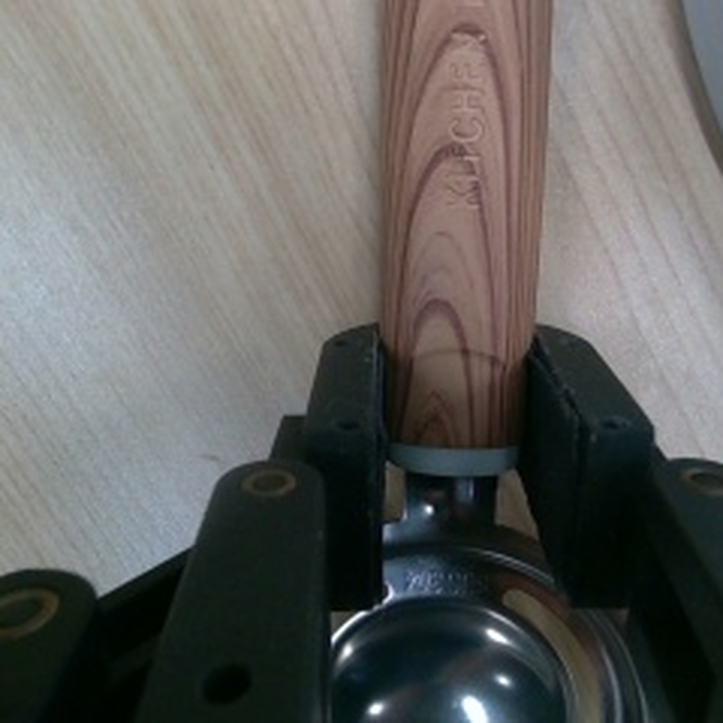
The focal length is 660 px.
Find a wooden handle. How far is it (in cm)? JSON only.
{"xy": [465, 46], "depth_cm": 7.6}
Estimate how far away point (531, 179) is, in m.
0.081
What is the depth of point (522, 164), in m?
0.080
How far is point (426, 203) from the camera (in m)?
0.081
